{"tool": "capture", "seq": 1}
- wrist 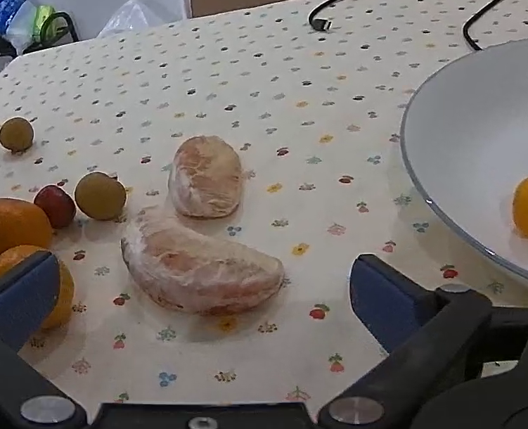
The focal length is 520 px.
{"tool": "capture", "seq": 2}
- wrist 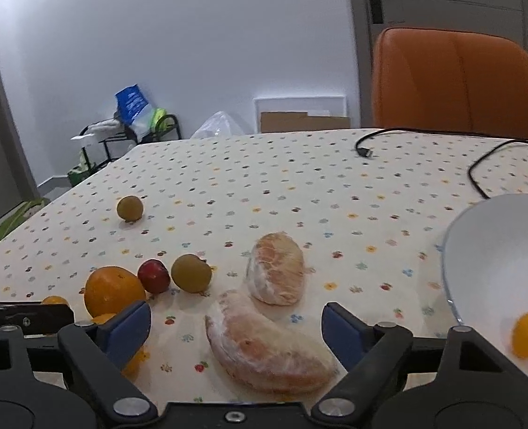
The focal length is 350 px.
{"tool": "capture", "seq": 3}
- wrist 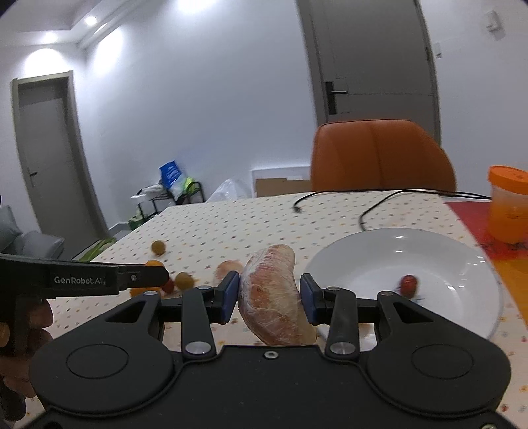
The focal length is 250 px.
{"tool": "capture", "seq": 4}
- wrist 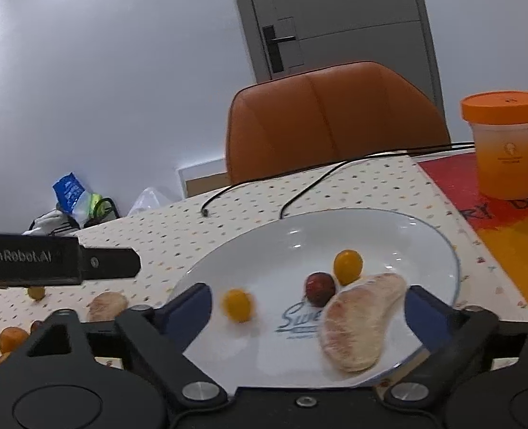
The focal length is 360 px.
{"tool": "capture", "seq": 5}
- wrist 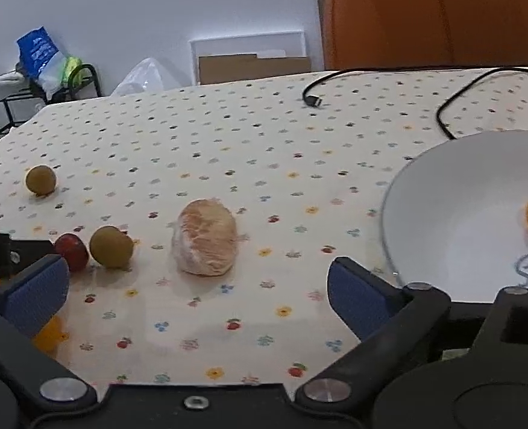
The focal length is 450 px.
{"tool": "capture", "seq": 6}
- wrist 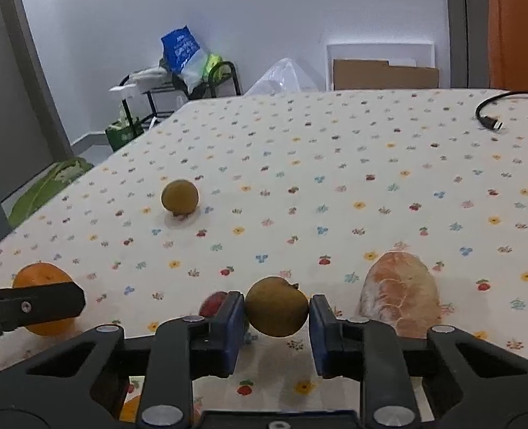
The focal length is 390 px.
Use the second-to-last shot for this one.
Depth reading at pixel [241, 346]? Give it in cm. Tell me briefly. About 21.3 centimetres from the camera.
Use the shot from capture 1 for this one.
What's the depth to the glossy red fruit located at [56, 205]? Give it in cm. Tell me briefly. I'd estimate 27.3 centimetres.
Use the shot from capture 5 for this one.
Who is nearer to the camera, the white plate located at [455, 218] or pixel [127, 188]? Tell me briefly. It looks like the white plate located at [455, 218] is nearer.
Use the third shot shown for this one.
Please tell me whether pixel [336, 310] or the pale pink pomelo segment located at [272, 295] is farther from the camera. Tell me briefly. The pale pink pomelo segment located at [272, 295] is further.
